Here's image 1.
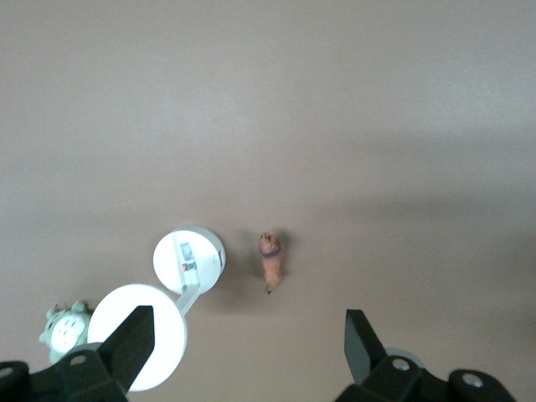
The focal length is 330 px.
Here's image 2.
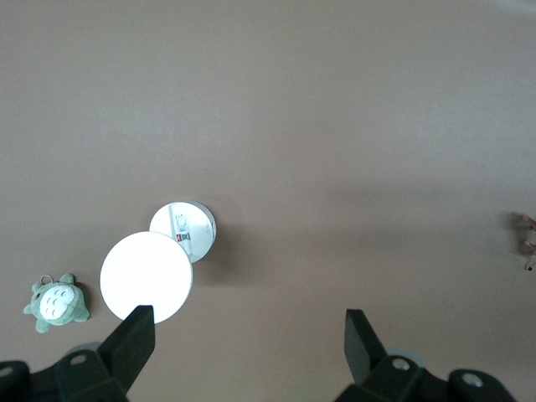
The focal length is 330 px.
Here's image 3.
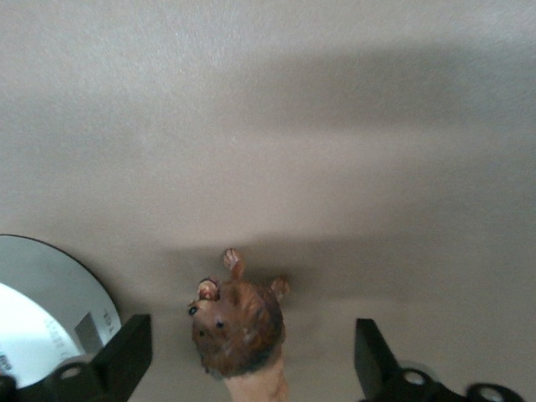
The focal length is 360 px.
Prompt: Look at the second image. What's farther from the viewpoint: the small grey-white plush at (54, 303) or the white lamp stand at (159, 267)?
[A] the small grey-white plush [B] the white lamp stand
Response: [A] the small grey-white plush

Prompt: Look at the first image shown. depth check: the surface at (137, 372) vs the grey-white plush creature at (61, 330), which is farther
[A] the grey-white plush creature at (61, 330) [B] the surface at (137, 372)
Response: [A] the grey-white plush creature at (61, 330)

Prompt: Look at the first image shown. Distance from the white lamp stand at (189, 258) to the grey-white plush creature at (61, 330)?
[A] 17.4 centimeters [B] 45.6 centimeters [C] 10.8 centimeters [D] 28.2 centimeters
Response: [D] 28.2 centimeters

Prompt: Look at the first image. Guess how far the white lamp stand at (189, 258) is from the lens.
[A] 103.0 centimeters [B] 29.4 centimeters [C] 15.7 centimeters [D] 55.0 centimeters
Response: [D] 55.0 centimeters

